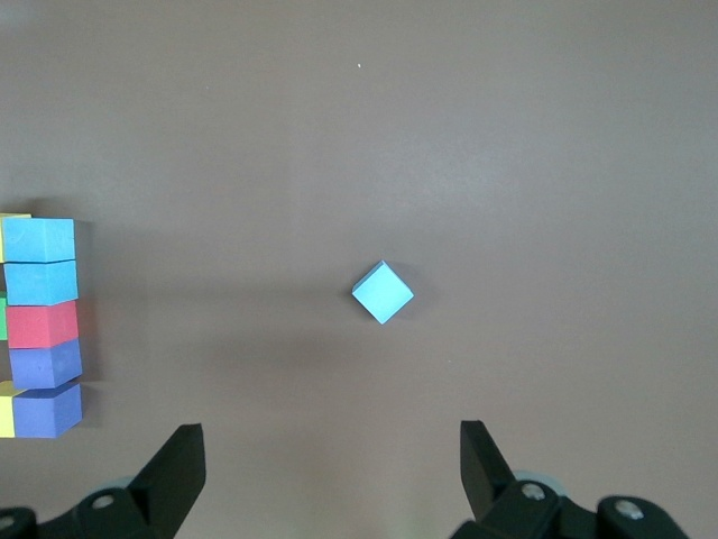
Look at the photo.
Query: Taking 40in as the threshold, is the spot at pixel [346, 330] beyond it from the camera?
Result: Nope.
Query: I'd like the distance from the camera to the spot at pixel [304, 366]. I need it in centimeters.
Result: I'd say 66.7cm.
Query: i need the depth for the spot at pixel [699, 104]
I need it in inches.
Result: Estimated at 23.7in.
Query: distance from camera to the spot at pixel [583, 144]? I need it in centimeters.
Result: I'd estimate 61.3cm.
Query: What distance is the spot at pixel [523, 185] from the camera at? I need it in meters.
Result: Looks like 0.623m.
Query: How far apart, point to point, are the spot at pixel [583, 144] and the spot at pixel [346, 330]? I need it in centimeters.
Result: Approximately 43.6cm.
